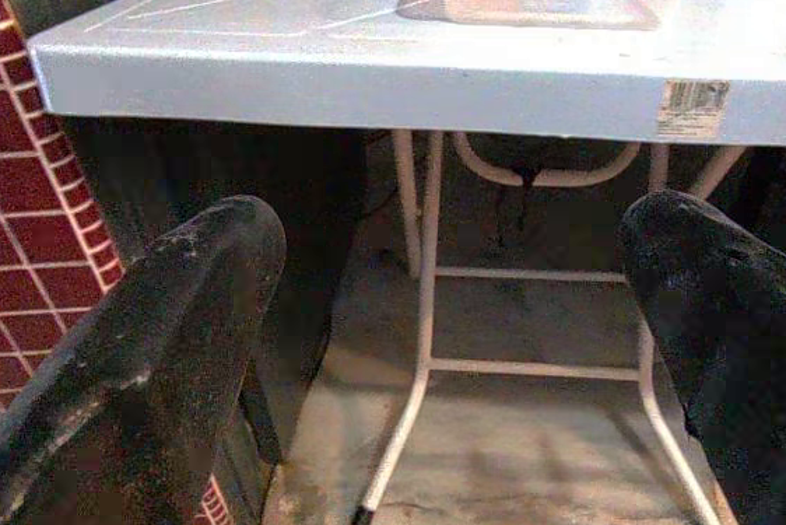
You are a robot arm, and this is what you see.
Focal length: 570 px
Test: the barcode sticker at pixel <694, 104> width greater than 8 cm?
No.
